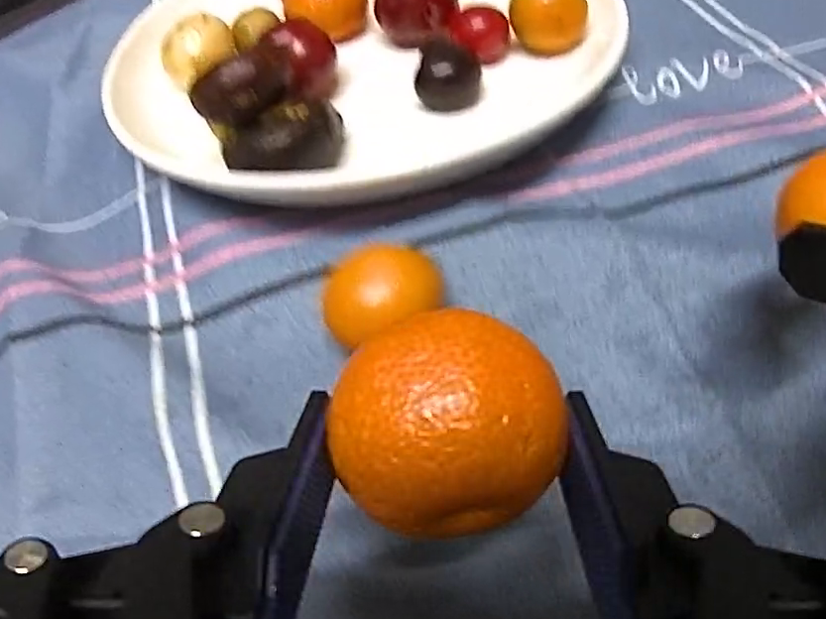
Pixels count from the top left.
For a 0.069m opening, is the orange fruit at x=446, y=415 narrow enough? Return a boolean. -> true
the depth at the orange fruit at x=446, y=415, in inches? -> ~3.8in
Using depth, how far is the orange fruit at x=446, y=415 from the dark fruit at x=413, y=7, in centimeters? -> ~22.6cm
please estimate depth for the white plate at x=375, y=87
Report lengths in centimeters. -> ~27.5cm
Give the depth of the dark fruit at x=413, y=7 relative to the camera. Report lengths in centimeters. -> ~27.2cm
